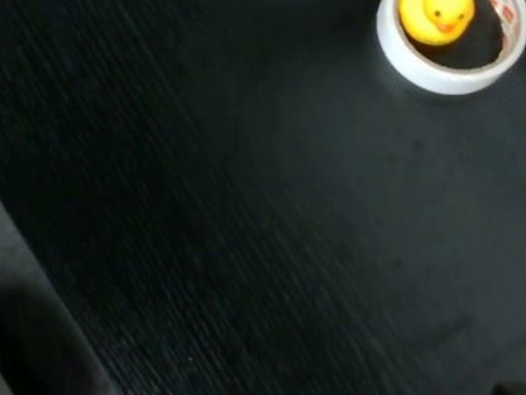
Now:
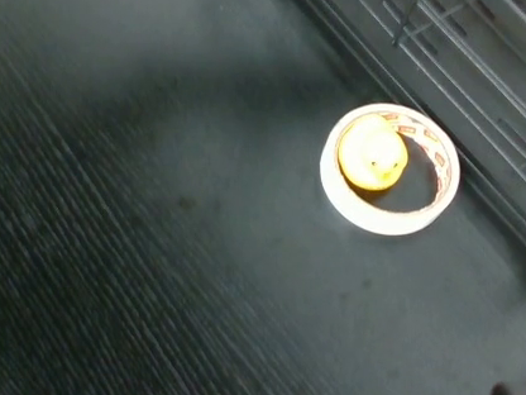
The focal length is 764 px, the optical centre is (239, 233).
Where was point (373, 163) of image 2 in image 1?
[436, 13]
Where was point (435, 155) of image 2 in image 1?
[503, 9]
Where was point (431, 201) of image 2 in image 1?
[495, 60]
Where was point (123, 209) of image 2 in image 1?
[165, 54]
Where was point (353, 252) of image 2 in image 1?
[405, 112]
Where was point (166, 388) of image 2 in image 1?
[205, 239]
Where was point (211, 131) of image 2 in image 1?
out of view
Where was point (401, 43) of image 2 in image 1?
out of view
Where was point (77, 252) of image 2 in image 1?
[117, 97]
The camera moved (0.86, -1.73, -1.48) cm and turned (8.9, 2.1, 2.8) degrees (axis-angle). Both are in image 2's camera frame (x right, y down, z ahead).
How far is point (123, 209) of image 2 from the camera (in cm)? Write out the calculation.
In image 1: (165, 54)
Lens distortion: small
With the camera's turn undone = (165, 54) rotated by (-8.9, -2.1, -2.8) degrees = (133, 180)
Parallax in y = 180 - 209 = -29 px
Pixels from centre = 180 - 233 = -53 px
Depth = (focal length · move down - pixels from centre · move ahead) / parallax = (764 · (-1.73) - (-53) · (-1.48)) / (-29) = (-1321.72 - 78.44) / (-29) = -1400.16 / (-29) = 48.3 cm
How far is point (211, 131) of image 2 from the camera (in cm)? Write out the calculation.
In image 1: out of view, so can't triangulate
Depth by eye ≈ 52.6 cm
